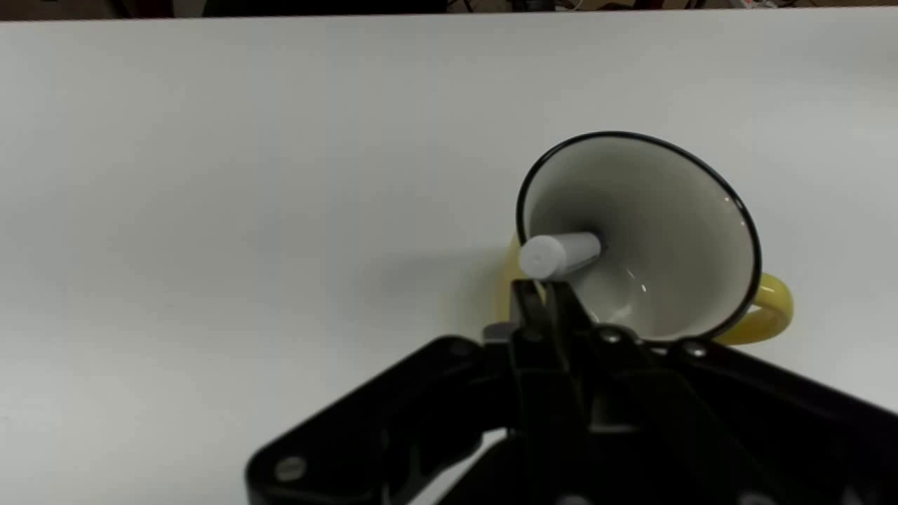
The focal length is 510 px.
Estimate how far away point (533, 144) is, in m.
0.326
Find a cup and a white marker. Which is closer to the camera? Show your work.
Cup: pixel (675, 281), depth: about 24.5 cm
White marker: pixel (553, 254), depth: about 17.9 cm
Depths: 17.9 < 24.5
Closer to the camera: white marker
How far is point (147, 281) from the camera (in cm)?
26.5
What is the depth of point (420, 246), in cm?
28.7
